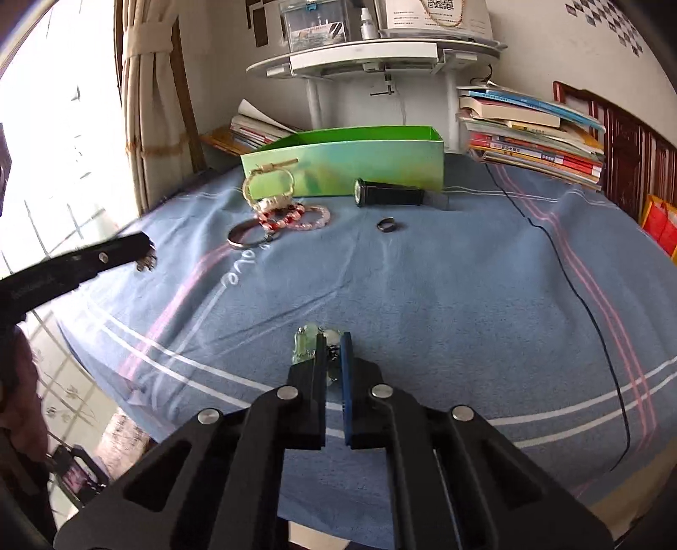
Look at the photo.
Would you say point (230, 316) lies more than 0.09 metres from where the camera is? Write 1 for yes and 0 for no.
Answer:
1
